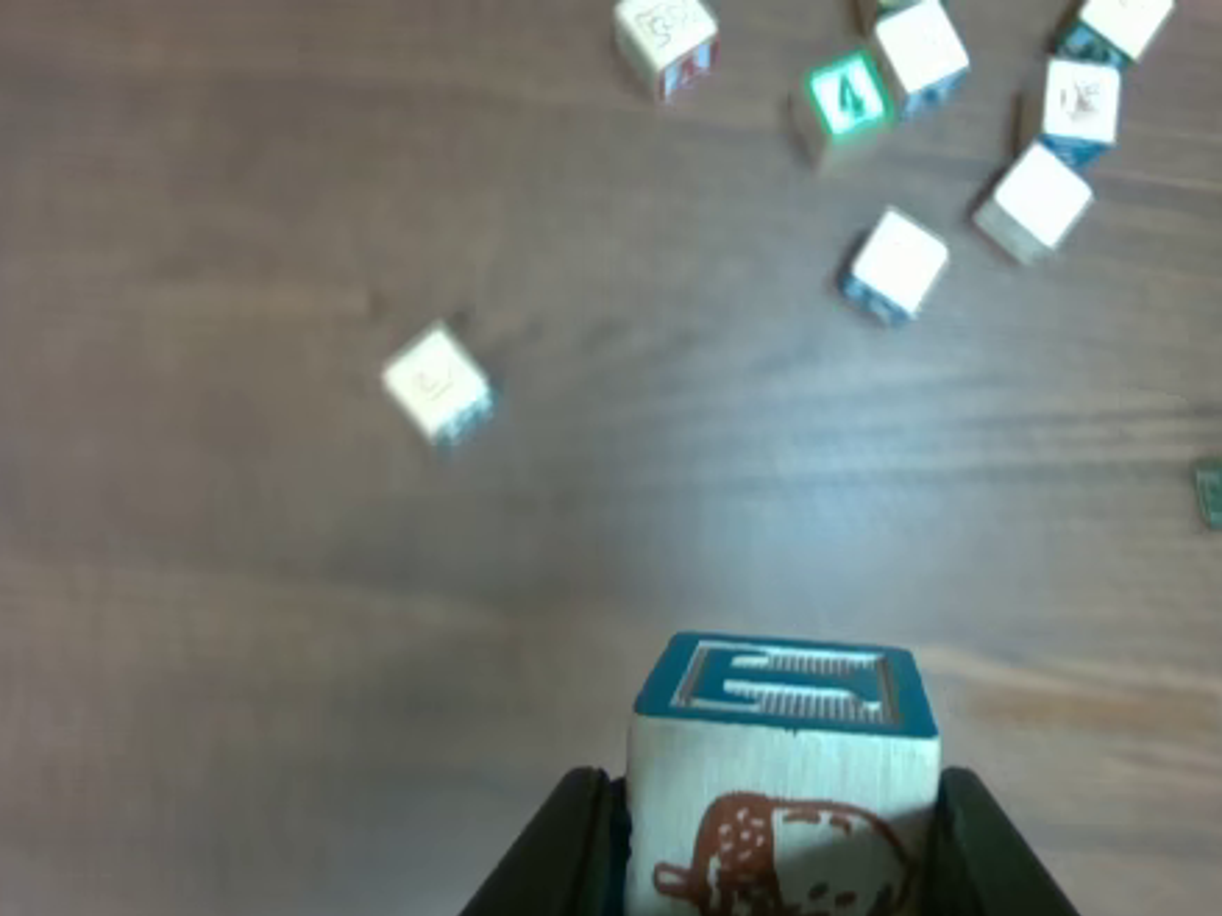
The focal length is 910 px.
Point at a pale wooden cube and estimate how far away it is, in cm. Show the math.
Location: (1036, 204)
Endpoints: (1003, 181), (1066, 232)
Apparent size = sqrt((1066 - 1003)^2 + (232 - 181)^2) = 81 px
True size: about 3.3 cm
Depth = focal length * true size / apparent size = 910 * 3.3 / 81 = 37.1 cm
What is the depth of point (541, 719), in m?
0.379
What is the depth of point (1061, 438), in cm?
39.8
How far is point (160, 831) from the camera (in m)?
0.364
